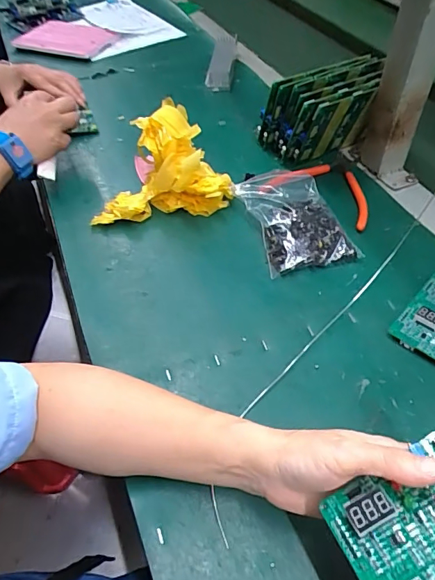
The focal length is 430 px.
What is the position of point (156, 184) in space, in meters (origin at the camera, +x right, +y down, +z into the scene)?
(-0.071, -0.121, 0.499)

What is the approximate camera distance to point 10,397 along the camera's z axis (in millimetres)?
296

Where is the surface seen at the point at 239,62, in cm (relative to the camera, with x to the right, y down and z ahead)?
(3.8, -39.7, 75.6)

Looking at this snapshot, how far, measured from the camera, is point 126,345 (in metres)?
0.40

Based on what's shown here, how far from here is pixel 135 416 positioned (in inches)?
11.81

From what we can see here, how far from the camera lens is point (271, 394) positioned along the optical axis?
37.3 centimetres

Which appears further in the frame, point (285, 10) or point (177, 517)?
point (285, 10)

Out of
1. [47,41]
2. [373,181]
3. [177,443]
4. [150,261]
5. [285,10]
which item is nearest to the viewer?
[177,443]

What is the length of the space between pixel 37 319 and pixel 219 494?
0.45 metres

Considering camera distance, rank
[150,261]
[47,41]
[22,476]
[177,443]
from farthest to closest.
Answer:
[22,476] > [47,41] > [150,261] > [177,443]

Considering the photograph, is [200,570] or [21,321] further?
[21,321]

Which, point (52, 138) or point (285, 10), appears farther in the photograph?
point (285, 10)

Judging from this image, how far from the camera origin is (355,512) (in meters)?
0.23

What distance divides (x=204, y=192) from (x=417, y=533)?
1.271 feet

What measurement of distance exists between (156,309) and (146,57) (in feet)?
1.93

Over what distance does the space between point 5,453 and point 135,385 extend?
0.319ft

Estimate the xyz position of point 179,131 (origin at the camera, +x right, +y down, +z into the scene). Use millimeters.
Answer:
(-42, -175, 481)

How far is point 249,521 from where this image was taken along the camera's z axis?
0.31 meters

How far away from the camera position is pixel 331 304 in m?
0.43

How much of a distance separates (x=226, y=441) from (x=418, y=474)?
11.4 centimetres

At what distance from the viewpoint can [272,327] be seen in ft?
1.36

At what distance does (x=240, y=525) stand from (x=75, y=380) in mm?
158

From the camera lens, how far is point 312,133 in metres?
0.53
